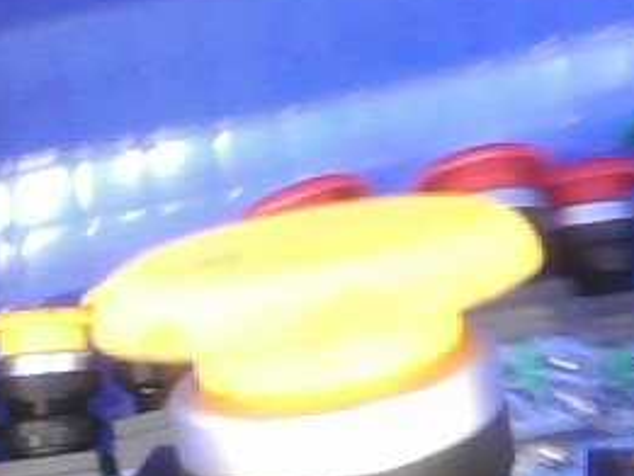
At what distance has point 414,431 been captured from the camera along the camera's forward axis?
0.082 metres

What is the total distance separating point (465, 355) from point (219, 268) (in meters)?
0.019

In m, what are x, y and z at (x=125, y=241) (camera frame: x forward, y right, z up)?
(0.367, -0.058, -0.001)

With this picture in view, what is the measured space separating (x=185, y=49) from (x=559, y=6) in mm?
119

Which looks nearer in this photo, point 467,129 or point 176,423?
point 176,423

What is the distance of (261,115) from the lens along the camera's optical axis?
14.77 inches

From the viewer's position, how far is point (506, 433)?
0.091 m

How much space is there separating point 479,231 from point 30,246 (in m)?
0.298

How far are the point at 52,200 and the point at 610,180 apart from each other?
169 millimetres

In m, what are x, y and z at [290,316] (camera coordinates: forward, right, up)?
(0.080, -0.002, -0.005)

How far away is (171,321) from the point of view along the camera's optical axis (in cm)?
8.2

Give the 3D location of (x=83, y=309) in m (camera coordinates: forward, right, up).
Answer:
(0.333, -0.064, -0.020)

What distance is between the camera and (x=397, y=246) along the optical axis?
0.279 feet

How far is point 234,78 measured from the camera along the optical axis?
14.89 inches

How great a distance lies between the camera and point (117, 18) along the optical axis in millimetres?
384

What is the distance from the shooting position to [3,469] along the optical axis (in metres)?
0.320

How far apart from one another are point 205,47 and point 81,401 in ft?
0.395

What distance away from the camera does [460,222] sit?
3.53 inches
